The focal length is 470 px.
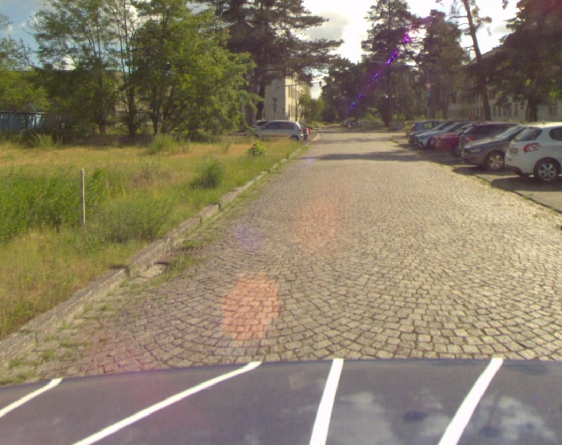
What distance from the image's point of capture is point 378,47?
214 ft

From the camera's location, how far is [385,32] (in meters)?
65.8

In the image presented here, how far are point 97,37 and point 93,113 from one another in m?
6.02

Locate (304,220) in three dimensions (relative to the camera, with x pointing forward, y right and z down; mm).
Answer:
(8045, 449, -53)

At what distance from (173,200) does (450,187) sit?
6.87m

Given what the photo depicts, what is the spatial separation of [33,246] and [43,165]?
41.3 feet

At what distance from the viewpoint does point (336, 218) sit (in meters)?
8.15

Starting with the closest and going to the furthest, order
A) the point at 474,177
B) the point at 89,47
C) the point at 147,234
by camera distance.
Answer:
1. the point at 147,234
2. the point at 474,177
3. the point at 89,47

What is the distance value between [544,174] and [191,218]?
831 cm

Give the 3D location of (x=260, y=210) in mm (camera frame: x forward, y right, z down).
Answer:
(9262, -332, -266)

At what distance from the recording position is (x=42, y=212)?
6.71m

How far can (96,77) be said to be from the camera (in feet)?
85.4

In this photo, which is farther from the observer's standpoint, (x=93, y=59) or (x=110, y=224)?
(x=93, y=59)

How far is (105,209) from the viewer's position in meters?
7.69

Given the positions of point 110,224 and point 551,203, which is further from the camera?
point 551,203

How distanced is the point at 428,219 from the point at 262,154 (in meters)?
9.70

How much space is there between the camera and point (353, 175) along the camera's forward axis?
13.3 metres

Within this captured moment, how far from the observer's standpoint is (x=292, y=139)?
26112 millimetres

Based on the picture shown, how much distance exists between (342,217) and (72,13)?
2597 centimetres

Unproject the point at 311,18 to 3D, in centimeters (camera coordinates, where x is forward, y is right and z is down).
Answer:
(4561, 327, -2080)

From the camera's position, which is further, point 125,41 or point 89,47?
point 125,41

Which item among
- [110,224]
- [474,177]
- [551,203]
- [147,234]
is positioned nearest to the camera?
[147,234]

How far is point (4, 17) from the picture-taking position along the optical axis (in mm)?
55008
